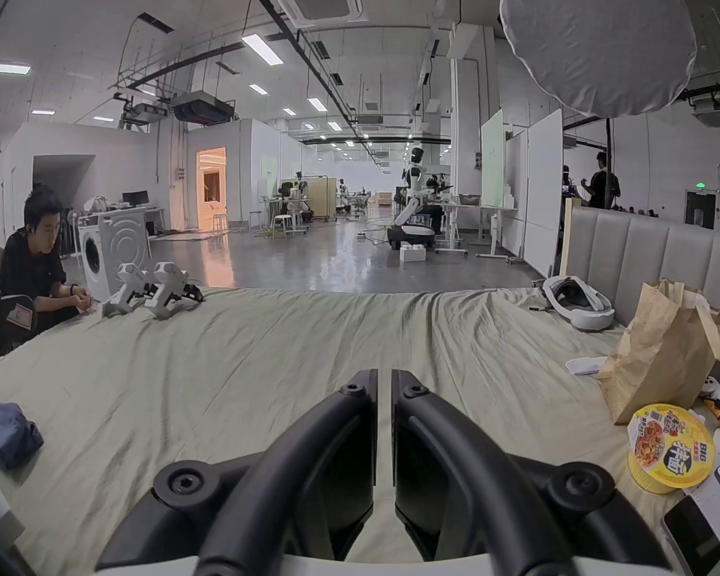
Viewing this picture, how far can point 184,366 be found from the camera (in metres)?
0.550

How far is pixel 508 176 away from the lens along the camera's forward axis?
3417mm

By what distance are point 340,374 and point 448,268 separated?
9.331 feet

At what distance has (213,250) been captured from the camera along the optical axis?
14.965 ft

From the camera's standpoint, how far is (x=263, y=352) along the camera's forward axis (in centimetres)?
63.5

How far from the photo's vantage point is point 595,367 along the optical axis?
0.448m

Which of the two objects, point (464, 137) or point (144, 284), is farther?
point (464, 137)

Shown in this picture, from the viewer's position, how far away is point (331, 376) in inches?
21.84

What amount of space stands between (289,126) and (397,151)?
3.194 metres

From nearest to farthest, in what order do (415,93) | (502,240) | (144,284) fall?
(144,284) → (502,240) → (415,93)

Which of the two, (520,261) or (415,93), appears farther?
(415,93)

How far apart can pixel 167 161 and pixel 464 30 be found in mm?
7035

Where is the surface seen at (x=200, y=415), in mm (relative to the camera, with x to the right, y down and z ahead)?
(-289, 235, 414)

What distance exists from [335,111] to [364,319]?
7568 millimetres

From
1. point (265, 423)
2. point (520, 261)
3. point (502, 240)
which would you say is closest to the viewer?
point (265, 423)

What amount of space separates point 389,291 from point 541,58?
2.180 meters

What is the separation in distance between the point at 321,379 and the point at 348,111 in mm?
7815

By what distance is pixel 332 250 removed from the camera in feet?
14.148

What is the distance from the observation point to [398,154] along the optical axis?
6.454m

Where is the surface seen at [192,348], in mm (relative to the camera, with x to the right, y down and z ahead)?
(-433, 164, 622)

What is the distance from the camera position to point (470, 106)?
4.632 m

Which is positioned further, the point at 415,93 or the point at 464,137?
the point at 415,93

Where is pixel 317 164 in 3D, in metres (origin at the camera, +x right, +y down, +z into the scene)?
(-1.178, -3.251, 6.759)
